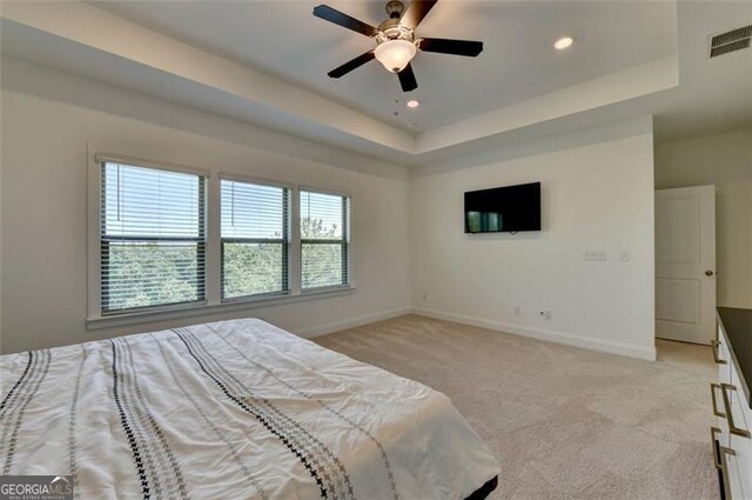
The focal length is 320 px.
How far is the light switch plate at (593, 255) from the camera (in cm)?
385.8
